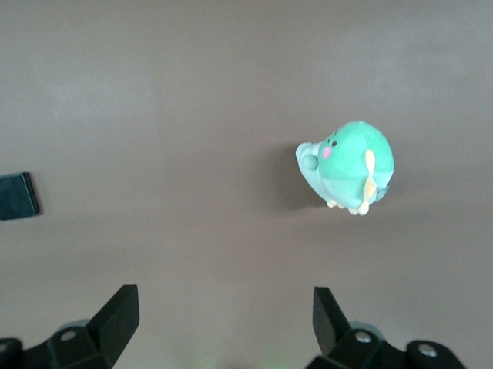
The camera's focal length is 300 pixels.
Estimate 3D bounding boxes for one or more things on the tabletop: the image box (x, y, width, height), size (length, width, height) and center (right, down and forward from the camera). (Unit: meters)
1. teal plush toy: [296, 121, 98, 94], [0.118, 0.105, 0.186], [0.147, -0.034, 0.481] m

